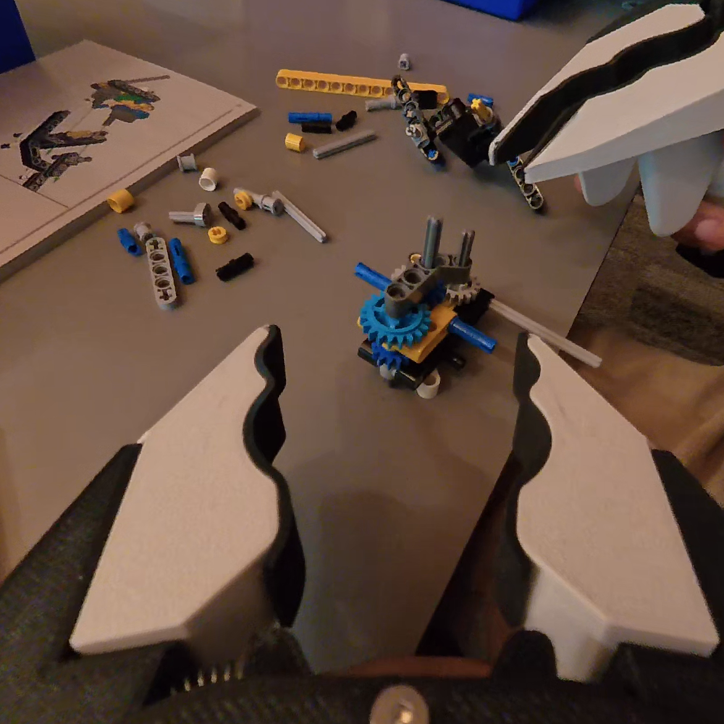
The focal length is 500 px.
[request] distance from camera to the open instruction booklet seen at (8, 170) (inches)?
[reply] 9.6 inches
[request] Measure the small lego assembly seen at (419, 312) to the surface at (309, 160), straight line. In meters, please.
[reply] 0.149 meters
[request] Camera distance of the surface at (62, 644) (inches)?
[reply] 2.5 inches
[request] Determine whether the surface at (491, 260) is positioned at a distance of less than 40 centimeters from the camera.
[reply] yes
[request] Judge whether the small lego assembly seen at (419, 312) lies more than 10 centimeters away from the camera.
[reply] yes
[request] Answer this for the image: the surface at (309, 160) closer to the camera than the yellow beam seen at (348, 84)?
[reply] yes
